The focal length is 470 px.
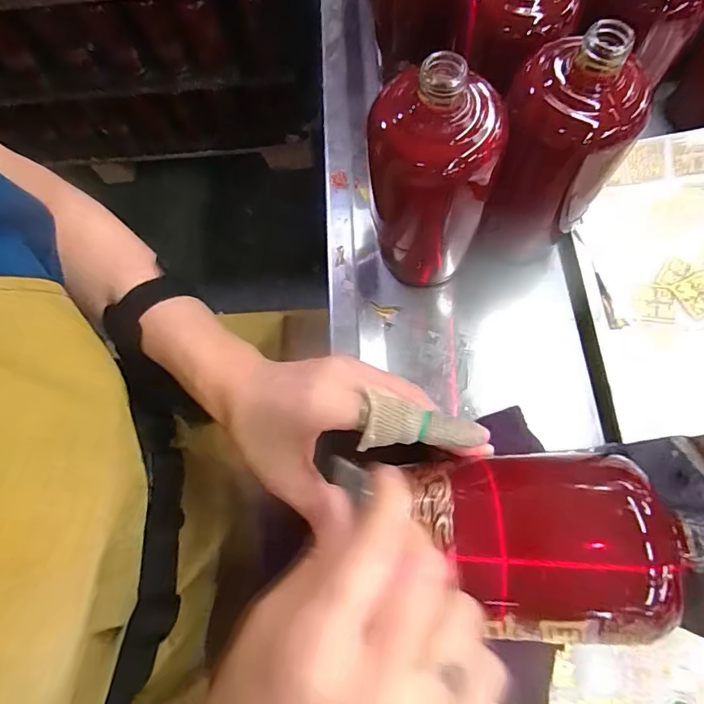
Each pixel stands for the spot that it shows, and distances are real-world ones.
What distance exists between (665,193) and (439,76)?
11.11 inches

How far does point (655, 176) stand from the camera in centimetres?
39.5

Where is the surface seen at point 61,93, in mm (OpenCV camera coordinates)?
(-652, -589, 1033)

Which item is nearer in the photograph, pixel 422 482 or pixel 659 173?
pixel 422 482

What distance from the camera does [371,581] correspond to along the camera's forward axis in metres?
0.177

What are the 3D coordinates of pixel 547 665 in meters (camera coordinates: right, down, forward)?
(0.121, 0.189, 0.313)

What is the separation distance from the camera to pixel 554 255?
1.306 feet

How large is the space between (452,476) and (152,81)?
1.105 m

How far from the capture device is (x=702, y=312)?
1.208 feet

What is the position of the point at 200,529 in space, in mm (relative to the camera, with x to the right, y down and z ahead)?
(-113, 129, 381)

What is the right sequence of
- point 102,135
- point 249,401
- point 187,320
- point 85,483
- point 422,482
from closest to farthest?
point 85,483 → point 422,482 → point 249,401 → point 187,320 → point 102,135

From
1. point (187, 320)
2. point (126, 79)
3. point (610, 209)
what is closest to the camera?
point (187, 320)

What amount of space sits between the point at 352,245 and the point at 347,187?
2.33 inches

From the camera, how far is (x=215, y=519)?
15.11 inches

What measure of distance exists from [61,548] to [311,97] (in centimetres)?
109.2

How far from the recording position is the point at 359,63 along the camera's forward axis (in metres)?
0.511

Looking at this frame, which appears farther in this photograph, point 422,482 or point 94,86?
point 94,86

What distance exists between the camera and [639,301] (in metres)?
0.376

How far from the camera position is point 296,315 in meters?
0.515

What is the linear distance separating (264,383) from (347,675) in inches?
6.30

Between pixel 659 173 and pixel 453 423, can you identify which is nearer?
pixel 453 423

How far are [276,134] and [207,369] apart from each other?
100.8cm

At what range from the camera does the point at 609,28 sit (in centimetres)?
22.5
